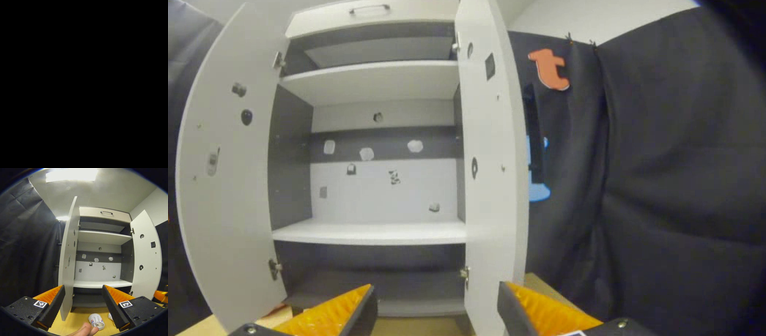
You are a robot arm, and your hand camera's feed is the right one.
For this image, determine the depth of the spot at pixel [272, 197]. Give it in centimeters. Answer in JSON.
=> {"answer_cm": 43.2}
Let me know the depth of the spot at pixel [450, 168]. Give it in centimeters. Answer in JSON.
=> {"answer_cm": 79.5}
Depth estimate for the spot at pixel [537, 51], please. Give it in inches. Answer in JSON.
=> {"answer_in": 42.1}
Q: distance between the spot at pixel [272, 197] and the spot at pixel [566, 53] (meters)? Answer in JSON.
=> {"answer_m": 1.484}
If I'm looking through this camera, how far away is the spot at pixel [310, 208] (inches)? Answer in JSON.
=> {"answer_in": 26.4}
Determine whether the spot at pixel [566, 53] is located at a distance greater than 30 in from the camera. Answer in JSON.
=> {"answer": true}
